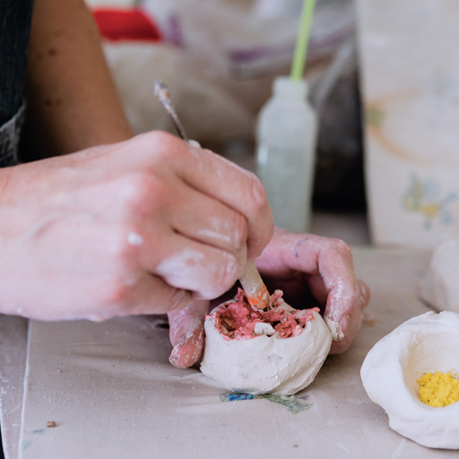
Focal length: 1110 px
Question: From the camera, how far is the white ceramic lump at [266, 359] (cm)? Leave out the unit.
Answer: 60.1

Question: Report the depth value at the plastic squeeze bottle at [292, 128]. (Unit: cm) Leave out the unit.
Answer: 89.0

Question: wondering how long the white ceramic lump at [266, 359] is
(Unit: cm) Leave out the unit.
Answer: 6.9

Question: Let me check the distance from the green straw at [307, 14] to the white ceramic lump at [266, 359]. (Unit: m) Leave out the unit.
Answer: 0.353

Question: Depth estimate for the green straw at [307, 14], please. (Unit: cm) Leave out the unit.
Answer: 87.3

